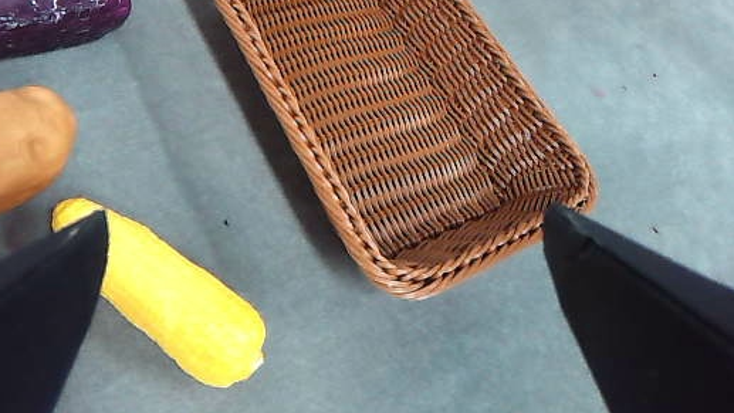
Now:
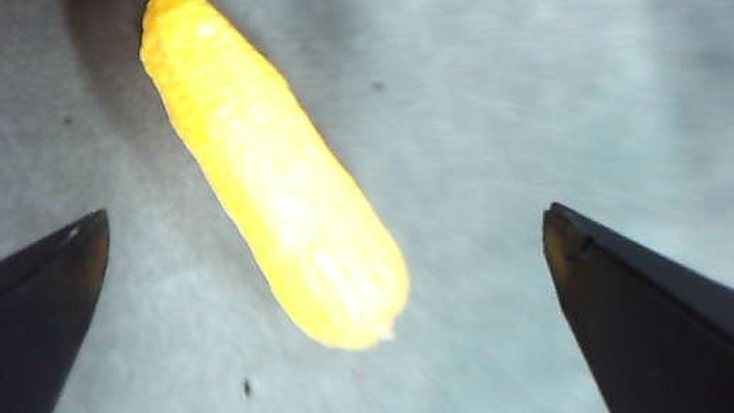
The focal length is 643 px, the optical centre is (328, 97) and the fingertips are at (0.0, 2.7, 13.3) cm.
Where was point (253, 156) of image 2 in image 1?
[135, 273]
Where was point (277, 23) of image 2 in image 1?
[145, 205]
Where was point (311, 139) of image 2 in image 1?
[172, 254]
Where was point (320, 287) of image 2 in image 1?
[199, 337]
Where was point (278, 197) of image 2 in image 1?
[156, 291]
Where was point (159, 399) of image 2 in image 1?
out of view
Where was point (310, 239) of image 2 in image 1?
[183, 309]
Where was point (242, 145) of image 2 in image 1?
[127, 269]
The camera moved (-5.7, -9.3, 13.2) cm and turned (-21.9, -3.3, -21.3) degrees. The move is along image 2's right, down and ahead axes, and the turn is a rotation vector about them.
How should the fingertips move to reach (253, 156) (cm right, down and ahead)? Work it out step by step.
Match in image 1: (135, 273)
Lens distortion: small
Without the rotation = (135, 273) rotated by (21.9, 3.3, 21.3) degrees = (172, -46)
Parallax in y = -46 − 156 = -202 px
Pixels from centre = -46 − 97 = -143 px
Depth = (focal length × move down − pixels from centre × move ahead) / parallax = (643 × (-9.3) − (-143) × 13.2) / (-202) = (-5979.9 − (-1887.6)) / (-202) = -4092.3 / (-202) = 20.3 cm
Right of the camera = (x − centre x) × depth / focal length = (253 − 328) × 20.3 / 643 = -2.4 cm
Down from the camera = (y − centre y) × depth / focal length = (156 − 97) × 20.3 / 643 = 1.9 cm
Offset = (right, down, depth) − fingertips = (-2.4, 1.9, 20.3) − (0.0, 2.7, 13.3) = (-2.4, -0.8, 7.0) cm
Between the fingers? no
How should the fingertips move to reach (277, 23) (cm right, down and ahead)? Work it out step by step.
Match in image 1: (145, 205)
Lens distortion: small
Without the rotation = (145, 205) rotated by (21.9, 3.3, 21.3) degrees = (199, -107)
Parallax in y = -107 − 23 = -130 px
Pixels from centre = -107 − 97 = -204 px
Depth = (focal length × move down − pixels from centre × move ahead) / parallax = (643 × (-9.3) − (-204) × 13.2) / (-130) = (-5979.9 − (-2692.8)) / (-130) = -3287.1 / (-130) = 25.3 cm
Right of the camera = (x − centre x) × depth / focal length = (277 − 328) × 25.3 / 643 = -2.0 cm
Down from the camera = (y − centre y) × depth / focal length = (23 − 97) × 25.3 / 643 = -2.9 cm
Offset = (right, down, depth) − fingertips = (-2.0, -2.9, 25.3) − (0.0, 2.7, 13.3) = (-2.0, -5.6, 12.0) cm
Between the fingers? no
